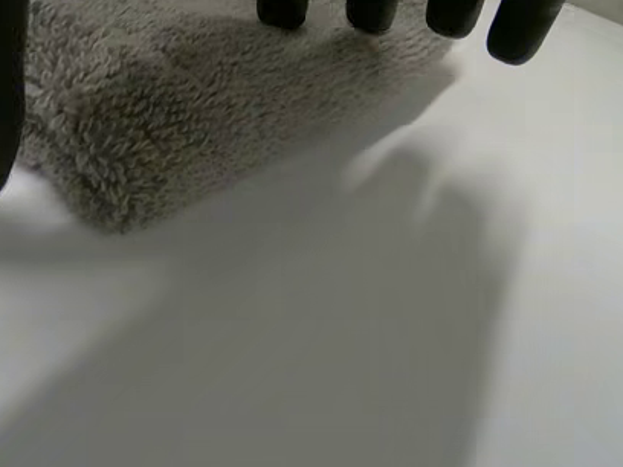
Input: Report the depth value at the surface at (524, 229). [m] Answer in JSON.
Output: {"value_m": 0.271}
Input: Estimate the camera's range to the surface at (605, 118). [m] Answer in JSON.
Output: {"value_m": 0.365}
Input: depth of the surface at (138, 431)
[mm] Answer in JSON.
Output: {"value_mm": 165}
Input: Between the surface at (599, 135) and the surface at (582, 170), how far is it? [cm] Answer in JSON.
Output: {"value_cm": 4.5}
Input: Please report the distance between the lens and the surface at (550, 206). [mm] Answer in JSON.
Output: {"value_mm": 288}
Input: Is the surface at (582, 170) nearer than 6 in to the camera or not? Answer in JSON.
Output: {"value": false}
